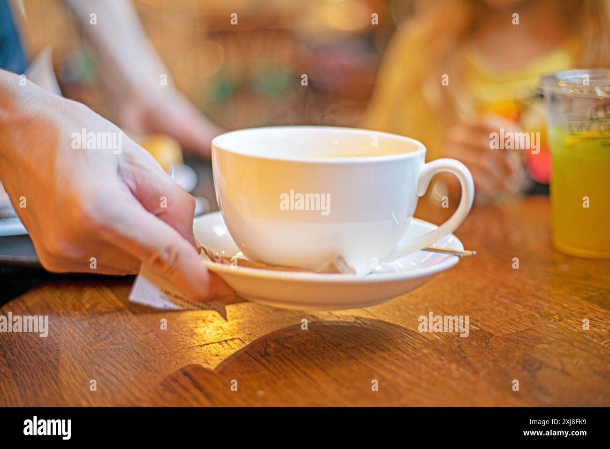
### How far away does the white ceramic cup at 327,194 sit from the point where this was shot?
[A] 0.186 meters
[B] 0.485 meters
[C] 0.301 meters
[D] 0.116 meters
B

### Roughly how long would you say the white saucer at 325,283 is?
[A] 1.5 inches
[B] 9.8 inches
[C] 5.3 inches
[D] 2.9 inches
C

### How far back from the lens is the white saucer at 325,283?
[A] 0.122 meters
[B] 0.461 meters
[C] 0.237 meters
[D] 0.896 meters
B

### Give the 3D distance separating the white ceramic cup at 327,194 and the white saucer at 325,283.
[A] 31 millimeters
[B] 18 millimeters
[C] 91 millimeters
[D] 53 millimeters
D

